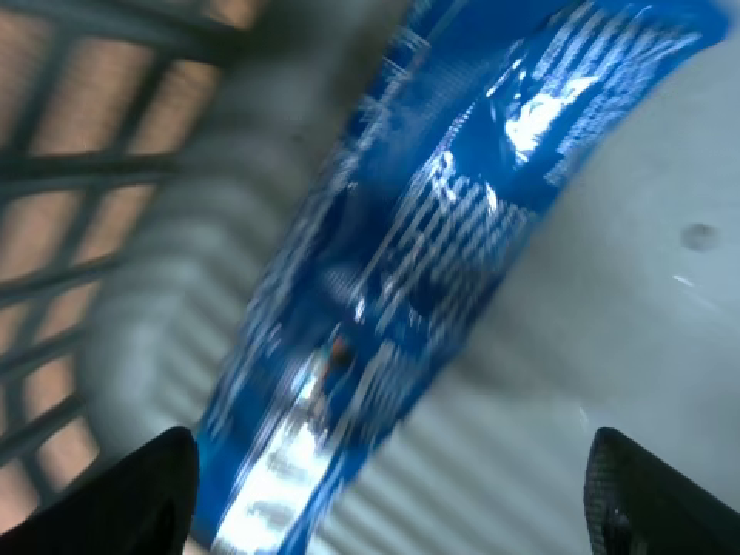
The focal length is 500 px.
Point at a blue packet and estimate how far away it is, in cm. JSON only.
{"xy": [503, 87], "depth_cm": 11.8}
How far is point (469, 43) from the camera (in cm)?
11.6
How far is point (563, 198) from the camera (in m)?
0.129
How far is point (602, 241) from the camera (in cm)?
13.0
